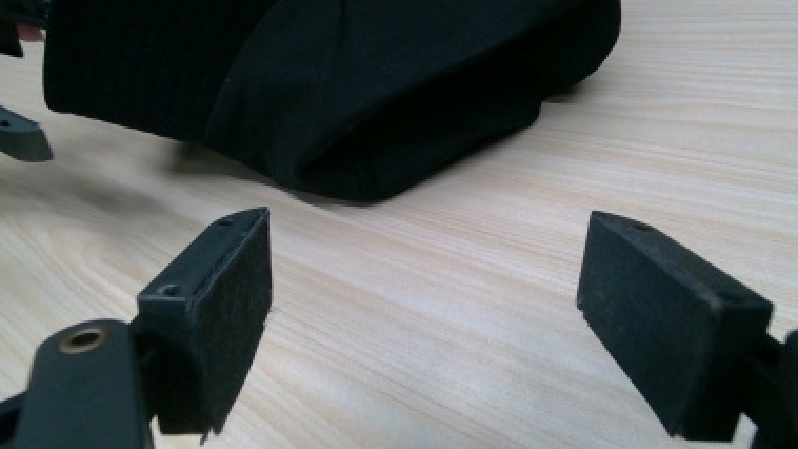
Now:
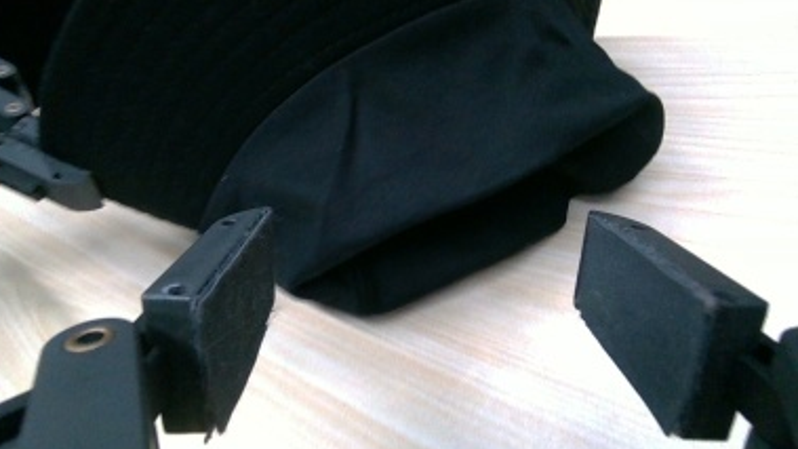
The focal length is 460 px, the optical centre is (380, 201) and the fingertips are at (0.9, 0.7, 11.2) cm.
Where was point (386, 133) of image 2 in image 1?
[375, 17]
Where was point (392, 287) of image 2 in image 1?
[388, 171]
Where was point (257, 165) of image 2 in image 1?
[258, 61]
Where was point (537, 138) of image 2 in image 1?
[510, 13]
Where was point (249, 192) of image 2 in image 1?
[253, 88]
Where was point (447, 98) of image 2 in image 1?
out of view
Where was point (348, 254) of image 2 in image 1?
[348, 126]
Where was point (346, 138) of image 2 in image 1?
[338, 24]
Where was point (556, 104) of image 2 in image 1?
out of view
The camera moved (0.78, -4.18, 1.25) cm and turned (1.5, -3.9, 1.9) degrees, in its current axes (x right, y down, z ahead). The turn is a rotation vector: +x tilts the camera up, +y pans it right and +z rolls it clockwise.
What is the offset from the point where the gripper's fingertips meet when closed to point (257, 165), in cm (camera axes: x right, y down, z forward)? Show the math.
In image 1: (258, 61)
Lens distortion: small
Without the rotation = (258, 61) rotated by (-1.5, 3.9, -1.9) degrees = (287, 80)
Shift in y = 80 - 165 = -85 px
Pixels from centre = 80 - 201 = -121 px
Depth = (focal length * move down - pixels from centre * move ahead) / shift = (460 * (-4.18) - (-121) * 1.25) / (-85) = (-1922.8 - (-151.25)) / (-85) = -1771.55 / (-85) = 20.8 cm
Right of the camera = (x - centre x) * depth / focal length = (257 - 380) * 20.8 / 460 = -5.6 cm
Down from the camera = (y - centre y) * depth / focal length = (165 - 201) * 20.8 / 460 = -1.6 cm
Offset = (right, down, depth) - fingertips = (-5.6, -1.6, 20.8) - (0.9, 0.7, 11.2) = (-6.5, -2.3, 9.6) cm
Between the fingers? no
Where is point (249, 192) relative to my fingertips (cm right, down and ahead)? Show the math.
In image 1: (253, 88)
Lens distortion: small
Without the rotation = (253, 88) rotated by (-1.5, 3.9, -1.9) degrees = (283, 106)
Shift in y = 106 - 192 = -86 px
Pixels from centre = 106 - 201 = -95 px
Depth = (focal length * move down - pixels from centre * move ahead) / shift = (460 * (-4.18) - (-95) * 1.25) / (-86) = (-1922.8 - (-118.75)) / (-86) = -1804.05 / (-86) = 21.0 cm
Right of the camera = (x - centre x) * depth / focal length = (249 - 380) * 21.0 / 460 = -6.0 cm
Down from the camera = (y - centre y) * depth / focal length = (192 - 201) * 21.0 / 460 = -0.4 cm
Offset = (right, down, depth) - fingertips = (-6.0, -0.4, 21.0) - (0.9, 0.7, 11.2) = (-6.9, -1.1, 9.8) cm
Between the fingers? no
